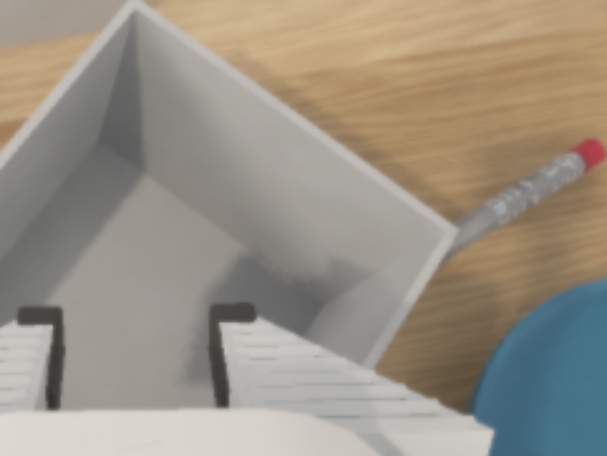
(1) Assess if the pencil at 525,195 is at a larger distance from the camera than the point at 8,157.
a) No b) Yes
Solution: b) Yes
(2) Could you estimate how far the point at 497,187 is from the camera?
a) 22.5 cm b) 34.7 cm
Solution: b) 34.7 cm
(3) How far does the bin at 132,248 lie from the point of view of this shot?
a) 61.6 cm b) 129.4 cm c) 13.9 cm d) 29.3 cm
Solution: d) 29.3 cm
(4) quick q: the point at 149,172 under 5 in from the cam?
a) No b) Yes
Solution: a) No
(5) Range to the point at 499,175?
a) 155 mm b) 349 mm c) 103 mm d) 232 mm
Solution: b) 349 mm
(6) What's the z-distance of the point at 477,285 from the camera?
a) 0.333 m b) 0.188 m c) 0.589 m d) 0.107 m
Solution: a) 0.333 m
